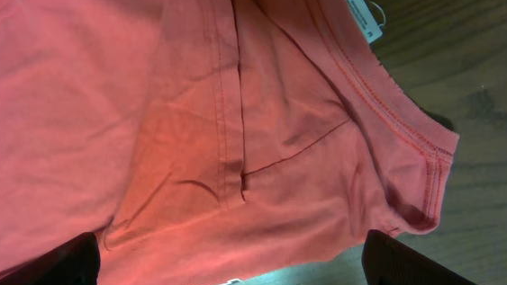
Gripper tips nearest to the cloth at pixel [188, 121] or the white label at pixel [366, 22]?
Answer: The cloth
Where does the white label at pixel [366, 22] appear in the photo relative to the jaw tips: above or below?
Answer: Above
